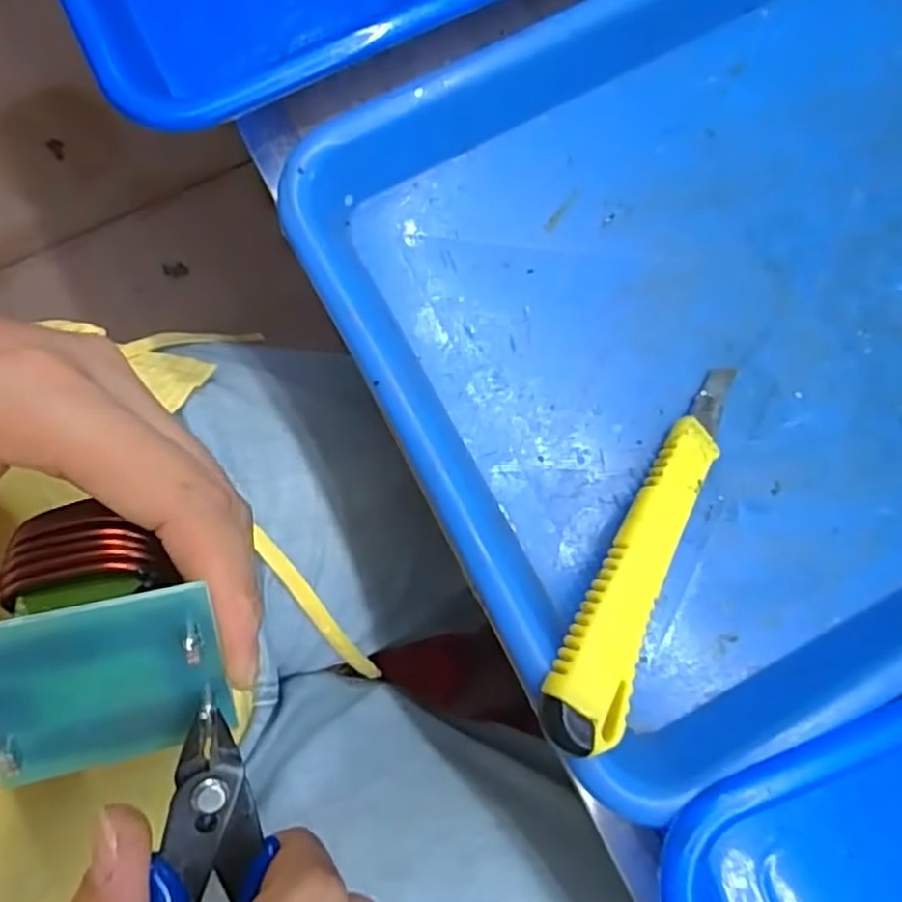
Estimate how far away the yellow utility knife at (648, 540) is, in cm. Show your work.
Edge pixels: (709, 370), (578, 758)
True size across the line of sight ≈ 12.9 cm
Apparent size = √((709 - 578)² + (758 - 370)²) = 410 px
Focal length ≈ 690 px
Distance = focal length · true size / apparent size = 690 · 12.9 / 410 = 21.7 cm
